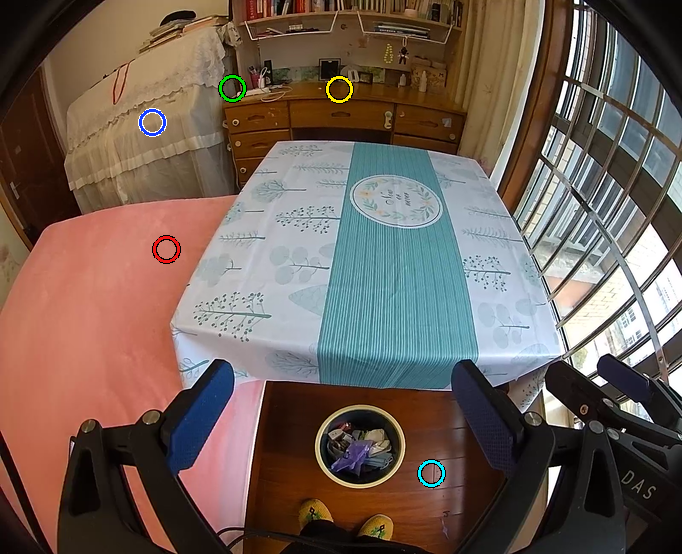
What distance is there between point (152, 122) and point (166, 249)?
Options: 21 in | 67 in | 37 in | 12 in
37 in
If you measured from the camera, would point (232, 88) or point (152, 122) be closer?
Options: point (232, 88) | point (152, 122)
point (152, 122)
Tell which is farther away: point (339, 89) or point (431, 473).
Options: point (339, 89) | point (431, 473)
point (339, 89)
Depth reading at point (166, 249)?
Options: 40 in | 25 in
25 in
